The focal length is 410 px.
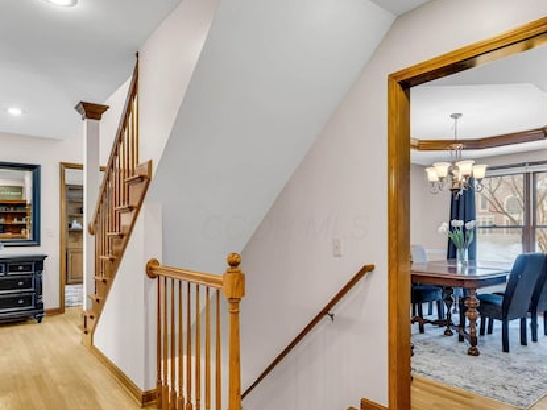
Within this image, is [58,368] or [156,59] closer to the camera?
[156,59]

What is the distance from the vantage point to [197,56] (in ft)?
7.23

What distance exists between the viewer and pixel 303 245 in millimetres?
2964

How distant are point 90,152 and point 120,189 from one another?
108cm

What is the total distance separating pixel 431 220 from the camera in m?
7.25

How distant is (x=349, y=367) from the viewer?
2543 millimetres

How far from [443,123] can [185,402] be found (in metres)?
4.17

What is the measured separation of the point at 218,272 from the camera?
3588 mm

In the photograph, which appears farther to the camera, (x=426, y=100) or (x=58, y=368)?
(x=426, y=100)

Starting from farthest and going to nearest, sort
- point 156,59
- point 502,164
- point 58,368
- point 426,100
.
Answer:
point 502,164
point 426,100
point 58,368
point 156,59

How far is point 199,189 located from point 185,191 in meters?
0.10

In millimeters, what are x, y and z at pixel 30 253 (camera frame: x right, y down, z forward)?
(-3094, 632, 5328)

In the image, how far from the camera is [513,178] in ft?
20.4

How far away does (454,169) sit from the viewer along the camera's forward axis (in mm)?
4799

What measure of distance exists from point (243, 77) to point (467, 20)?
1189 millimetres

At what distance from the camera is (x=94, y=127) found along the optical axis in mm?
4219

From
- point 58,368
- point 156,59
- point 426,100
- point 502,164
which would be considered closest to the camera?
point 156,59

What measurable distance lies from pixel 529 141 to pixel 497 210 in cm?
151

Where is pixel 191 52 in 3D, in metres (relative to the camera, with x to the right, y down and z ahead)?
(-0.43, -0.81, 2.26)

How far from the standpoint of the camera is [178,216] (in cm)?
300

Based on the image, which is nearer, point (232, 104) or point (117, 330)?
point (232, 104)

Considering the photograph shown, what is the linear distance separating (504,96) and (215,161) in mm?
2876

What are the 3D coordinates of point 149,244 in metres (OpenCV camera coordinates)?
(-0.82, 0.27, 2.73)
